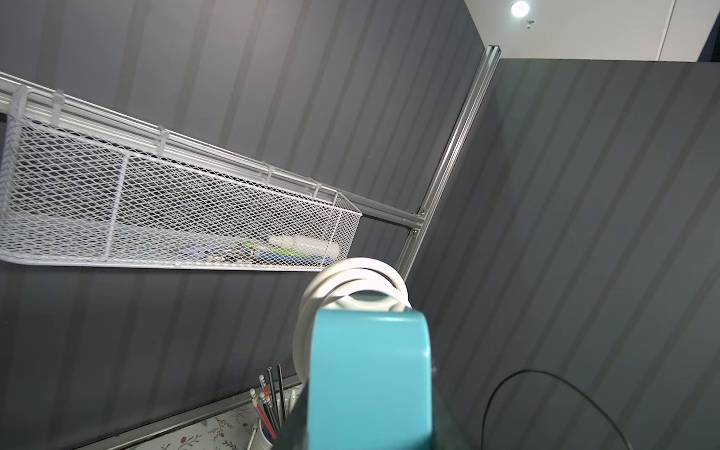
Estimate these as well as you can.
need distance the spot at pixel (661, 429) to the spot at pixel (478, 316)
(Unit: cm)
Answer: 35.9 centimeters.
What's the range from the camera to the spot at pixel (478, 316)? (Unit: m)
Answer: 0.714 meters.
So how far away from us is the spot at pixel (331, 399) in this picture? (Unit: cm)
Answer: 6.8 centimeters.
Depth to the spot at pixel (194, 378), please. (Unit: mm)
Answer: 524 millimeters.
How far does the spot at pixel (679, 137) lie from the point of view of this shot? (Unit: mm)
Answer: 518 millimeters.
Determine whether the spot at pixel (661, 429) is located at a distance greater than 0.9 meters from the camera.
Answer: No.
